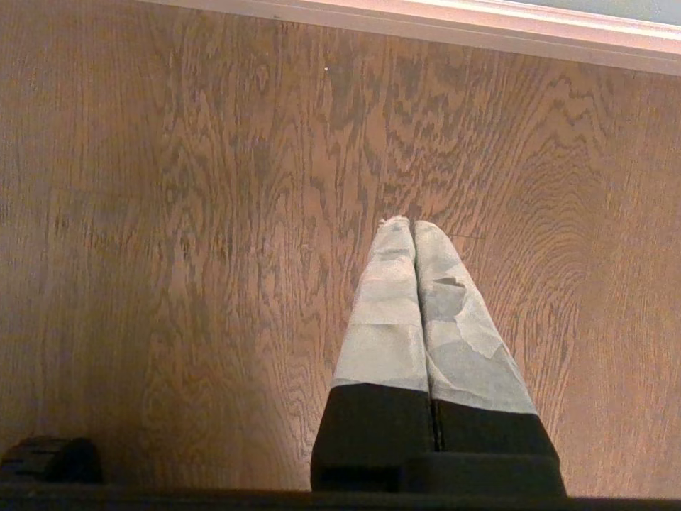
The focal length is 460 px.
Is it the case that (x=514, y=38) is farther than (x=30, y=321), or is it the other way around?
(x=30, y=321)

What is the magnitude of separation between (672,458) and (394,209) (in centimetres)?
47.7

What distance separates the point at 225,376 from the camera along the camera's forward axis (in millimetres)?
549

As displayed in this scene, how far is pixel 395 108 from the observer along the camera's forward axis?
20.17 inches

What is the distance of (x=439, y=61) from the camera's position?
1.658ft

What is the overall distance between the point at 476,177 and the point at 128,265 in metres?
0.413

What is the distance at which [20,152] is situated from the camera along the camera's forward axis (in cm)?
53.2

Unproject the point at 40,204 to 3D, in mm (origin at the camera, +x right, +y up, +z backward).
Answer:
(-342, 58, -537)

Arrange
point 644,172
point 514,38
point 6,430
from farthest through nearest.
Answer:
point 6,430, point 644,172, point 514,38

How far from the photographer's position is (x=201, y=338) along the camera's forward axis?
1.789 ft

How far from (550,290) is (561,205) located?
0.330 feet

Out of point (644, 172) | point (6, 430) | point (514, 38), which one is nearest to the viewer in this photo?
point (514, 38)

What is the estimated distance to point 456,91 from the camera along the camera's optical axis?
0.508 m

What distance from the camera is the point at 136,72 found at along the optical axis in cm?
51.9

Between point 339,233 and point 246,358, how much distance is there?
0.184 meters

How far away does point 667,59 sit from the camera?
460 millimetres

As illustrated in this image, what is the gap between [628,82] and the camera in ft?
1.636

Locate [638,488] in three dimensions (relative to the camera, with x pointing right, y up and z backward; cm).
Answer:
(37.5, -29.4, -54.8)

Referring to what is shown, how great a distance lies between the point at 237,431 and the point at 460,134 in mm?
437

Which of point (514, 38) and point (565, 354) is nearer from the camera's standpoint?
point (514, 38)

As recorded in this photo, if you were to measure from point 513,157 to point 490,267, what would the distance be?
0.130 meters

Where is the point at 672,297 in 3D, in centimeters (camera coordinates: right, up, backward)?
(40.2, -5.0, -52.7)
